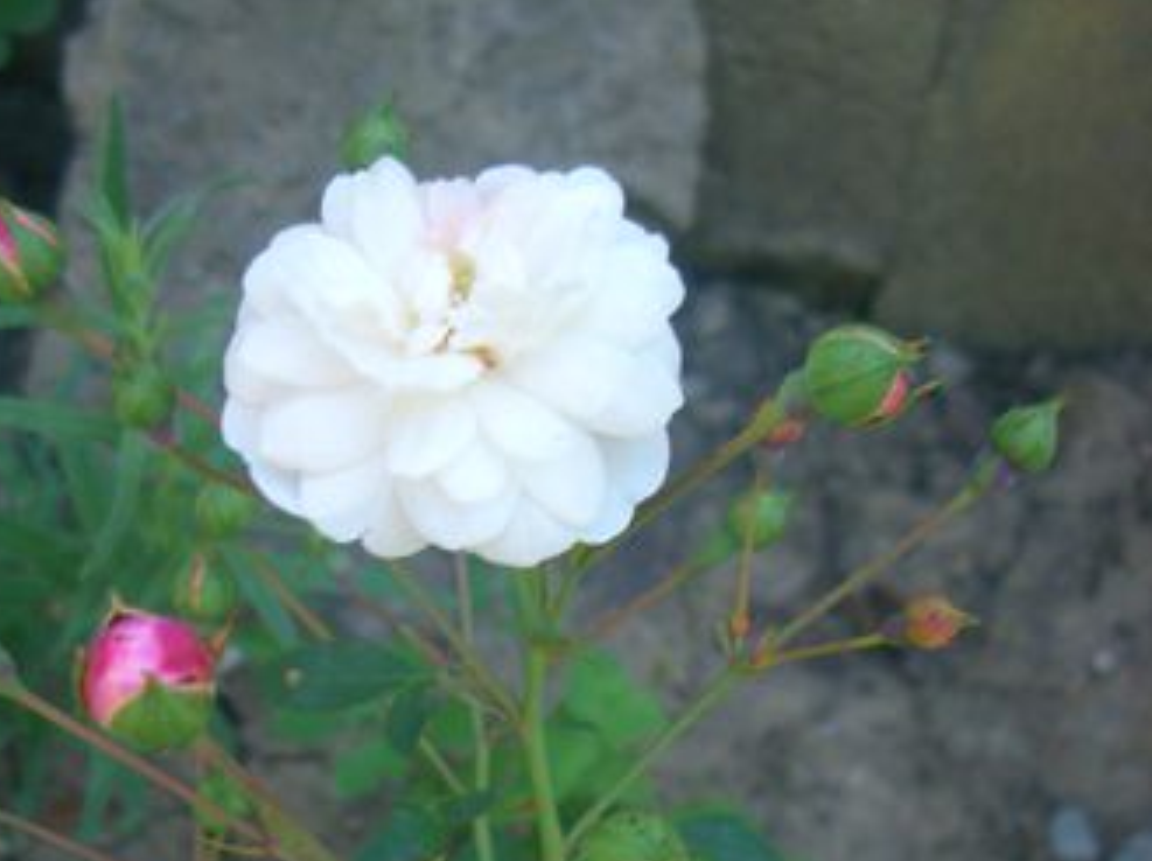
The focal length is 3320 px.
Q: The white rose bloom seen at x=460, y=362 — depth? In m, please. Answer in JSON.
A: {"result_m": 0.338}
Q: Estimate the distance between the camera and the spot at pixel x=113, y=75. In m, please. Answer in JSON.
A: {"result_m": 0.551}
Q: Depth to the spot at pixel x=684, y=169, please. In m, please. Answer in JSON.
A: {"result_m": 0.562}
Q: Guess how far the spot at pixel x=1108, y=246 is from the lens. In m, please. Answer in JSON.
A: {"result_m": 0.566}
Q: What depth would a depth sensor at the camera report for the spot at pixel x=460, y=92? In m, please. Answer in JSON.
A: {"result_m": 0.550}
